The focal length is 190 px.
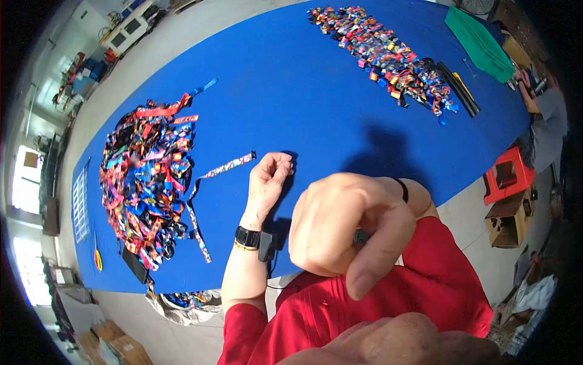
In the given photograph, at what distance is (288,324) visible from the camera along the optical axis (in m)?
0.224

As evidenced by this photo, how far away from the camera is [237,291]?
0.339 metres

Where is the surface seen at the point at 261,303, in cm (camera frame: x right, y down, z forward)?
(-6.4, 28.9, 35.6)

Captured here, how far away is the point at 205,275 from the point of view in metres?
0.424

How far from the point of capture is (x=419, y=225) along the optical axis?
0.253m

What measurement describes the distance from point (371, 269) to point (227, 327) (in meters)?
0.341

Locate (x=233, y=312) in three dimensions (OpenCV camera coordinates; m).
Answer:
(-0.116, 0.276, 0.297)

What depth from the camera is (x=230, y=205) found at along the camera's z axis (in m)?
0.444

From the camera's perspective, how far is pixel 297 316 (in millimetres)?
235

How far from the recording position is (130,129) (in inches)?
19.39

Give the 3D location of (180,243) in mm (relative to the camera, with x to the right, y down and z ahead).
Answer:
(-310, 185, 442)

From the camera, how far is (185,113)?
21.52 inches

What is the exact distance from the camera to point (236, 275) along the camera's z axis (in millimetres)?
350
